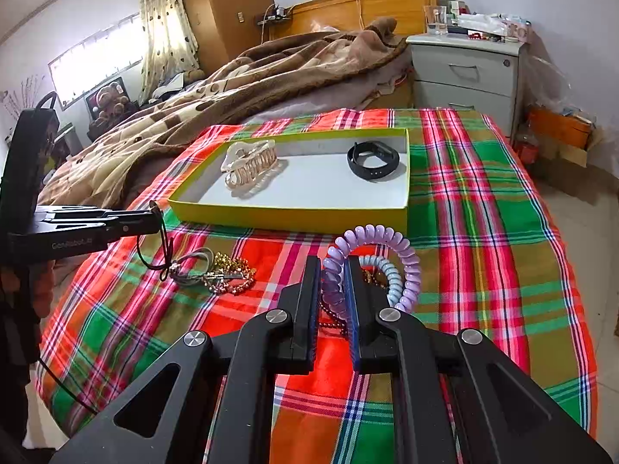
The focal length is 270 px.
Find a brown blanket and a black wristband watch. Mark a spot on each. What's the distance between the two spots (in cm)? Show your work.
Brown blanket: at (135, 140), depth: about 81.1 cm
Black wristband watch: at (387, 154), depth: about 30.8 cm
Gap across the image: about 83.4 cm
Depth gap = 81.1 - 30.8 = 50.3 cm
Total distance = sqrt(gap across the image^2 + depth gap^2) = sqrt(83.4^2 + 50.3^2) = 97.4 cm
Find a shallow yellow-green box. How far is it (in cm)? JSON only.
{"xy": [310, 193], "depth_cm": 29.6}
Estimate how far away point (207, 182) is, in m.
0.359
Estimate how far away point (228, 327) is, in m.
0.181
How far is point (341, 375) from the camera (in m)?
0.142
